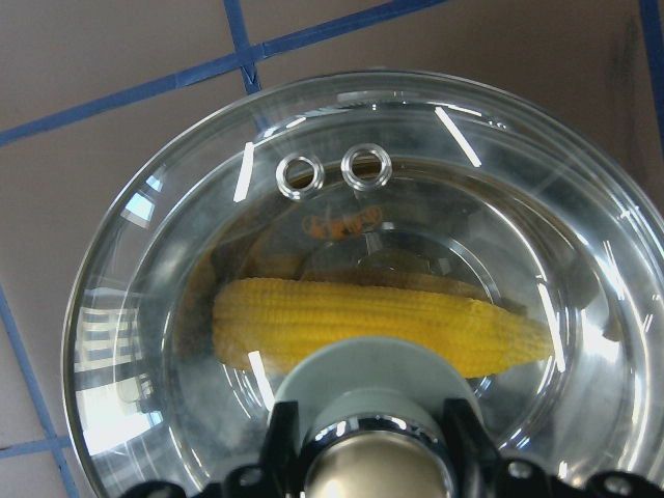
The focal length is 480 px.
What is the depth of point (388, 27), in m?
0.301
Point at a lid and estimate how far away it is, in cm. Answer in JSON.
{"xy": [420, 208], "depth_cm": 22.7}
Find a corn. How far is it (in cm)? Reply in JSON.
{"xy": [275, 316], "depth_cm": 24.4}
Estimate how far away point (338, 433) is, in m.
0.129
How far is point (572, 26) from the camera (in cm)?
28.7
